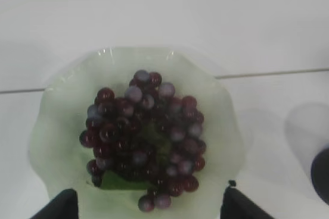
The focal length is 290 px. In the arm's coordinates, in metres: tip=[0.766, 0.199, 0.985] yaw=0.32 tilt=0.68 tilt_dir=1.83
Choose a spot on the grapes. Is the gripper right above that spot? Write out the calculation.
Grapes: pixel (144, 138)
Spot straight below the gripper: (137, 218)
Error right in the picture ≈ 0.005 m
Error up in the picture ≈ 0.083 m
Picture right, in the arm's axes = (cos(yaw), sin(yaw)) = (cos(0.32), sin(0.32)) = (0.949, 0.315)
Picture up, in the arm's axes = (-sin(yaw), cos(yaw)) = (-0.315, 0.949)
Move = error right × picture right + error up × picture up = 0.005 × (0.949, 0.315) + 0.083 × (-0.315, 0.949) = (-0.021, 0.080) m
Goal = tip + move = (0.766, 0.199) + (-0.021, 0.080) = (0.745, 0.279) m
Distance to move = √((-0.021)² + 0.080²) = 0.083 m
Lined up (within 0.02 m)? 0.083 ≥ 0.02, so no
